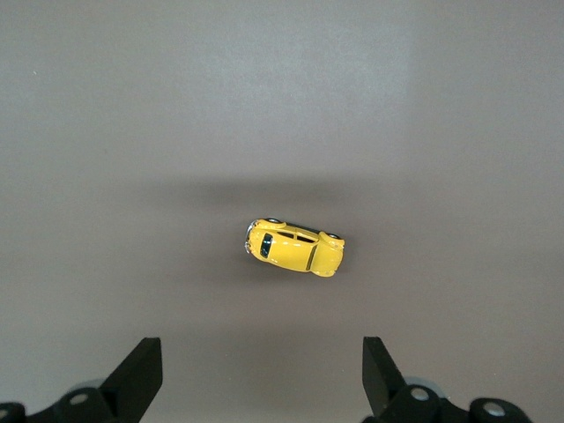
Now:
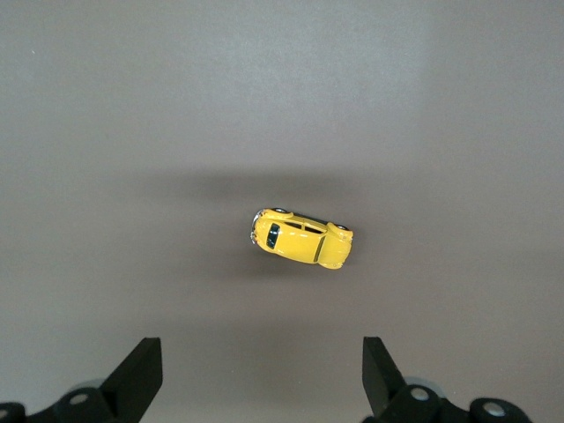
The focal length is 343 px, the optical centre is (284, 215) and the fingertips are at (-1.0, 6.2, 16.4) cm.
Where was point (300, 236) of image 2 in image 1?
[292, 245]
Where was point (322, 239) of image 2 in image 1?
[313, 248]
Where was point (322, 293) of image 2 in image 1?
[316, 301]
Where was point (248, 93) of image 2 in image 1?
[241, 109]
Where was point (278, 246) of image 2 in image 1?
[271, 255]
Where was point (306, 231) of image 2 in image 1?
[299, 240]
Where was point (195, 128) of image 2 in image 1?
[190, 142]
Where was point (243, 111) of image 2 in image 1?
[236, 125]
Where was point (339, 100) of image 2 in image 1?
[328, 114]
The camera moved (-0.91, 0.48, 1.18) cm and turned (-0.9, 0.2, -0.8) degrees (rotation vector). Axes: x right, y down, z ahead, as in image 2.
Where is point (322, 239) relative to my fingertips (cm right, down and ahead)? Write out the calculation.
In image 1: (313, 248)
Lens distortion: small, but the point shifts too little to triangulate reliably
Depth ≈ 34.8 cm
Right of the camera = (x - centre x) × depth / focal length = (322 - 284) × 34.8 / 343 = 3.9 cm
Down from the camera = (y - centre y) × depth / focal length = (239 - 215) × 34.8 / 343 = 2.4 cm
Offset = (right, down, depth) - fingertips = (3.9, 2.4, 34.8) - (-1.0, 6.2, 16.4) = (4.9, -3.8, 18.4) cm
Between the fingers? no
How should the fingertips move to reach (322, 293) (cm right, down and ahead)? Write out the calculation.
In image 1: (316, 301)
Lens distortion: small
Without the rotation = (316, 301) rotated by (0.9, -0.2, 0.8) degrees = (314, 296)
Shift in x = 314 - 322 = -8 px, too small to triangulate
Depth ≈ 40.0 cm
Right of the camera = (x - centre x) × depth / focal length = (322 - 284) × 40.0 / 343 = 4.4 cm
Down from the camera = (y - centre y) × depth / focal length = (293 - 215) × 40.0 / 343 = 9.1 cm
Offset = (right, down, depth) - fingertips = (4.4, 9.1, 40.0) - (-1.0, 6.2, 16.4) = (5.4, 2.9, 23.6) cm
Between the fingers? no
